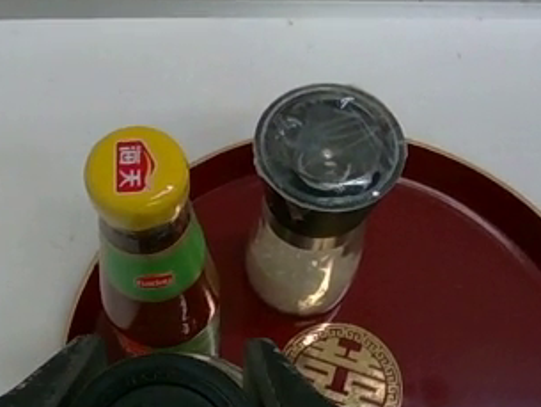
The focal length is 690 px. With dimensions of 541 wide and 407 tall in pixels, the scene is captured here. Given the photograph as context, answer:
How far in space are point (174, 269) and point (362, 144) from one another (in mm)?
98

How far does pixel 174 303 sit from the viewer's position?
26.6 centimetres

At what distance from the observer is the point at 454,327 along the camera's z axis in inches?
15.77

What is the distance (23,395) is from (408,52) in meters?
0.44

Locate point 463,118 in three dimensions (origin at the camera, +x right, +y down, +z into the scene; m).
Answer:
(0.125, -0.054, 0.475)

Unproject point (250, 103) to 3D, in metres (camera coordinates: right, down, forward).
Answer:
(-0.014, -0.065, 0.470)

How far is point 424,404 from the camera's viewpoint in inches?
14.87

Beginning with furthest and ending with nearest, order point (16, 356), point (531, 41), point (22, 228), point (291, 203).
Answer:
point (531, 41) → point (22, 228) → point (16, 356) → point (291, 203)

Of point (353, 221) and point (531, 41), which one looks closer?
point (353, 221)

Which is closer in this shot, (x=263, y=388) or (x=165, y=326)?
(x=263, y=388)

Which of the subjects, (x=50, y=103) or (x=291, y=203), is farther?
(x=50, y=103)

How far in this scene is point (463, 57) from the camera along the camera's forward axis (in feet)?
1.64

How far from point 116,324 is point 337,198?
0.11 metres

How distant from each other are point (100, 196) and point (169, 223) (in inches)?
0.98

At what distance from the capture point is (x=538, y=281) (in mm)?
417

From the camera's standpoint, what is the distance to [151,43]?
48.8 cm

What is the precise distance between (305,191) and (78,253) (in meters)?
0.18

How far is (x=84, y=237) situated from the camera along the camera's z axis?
41.4 centimetres

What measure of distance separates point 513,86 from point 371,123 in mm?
228

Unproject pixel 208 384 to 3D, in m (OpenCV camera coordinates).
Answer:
(-0.009, 0.028, 0.104)

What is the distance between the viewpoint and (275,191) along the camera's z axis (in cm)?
28.8

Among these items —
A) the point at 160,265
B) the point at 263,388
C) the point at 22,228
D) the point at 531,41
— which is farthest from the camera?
the point at 531,41

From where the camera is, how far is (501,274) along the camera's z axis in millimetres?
418
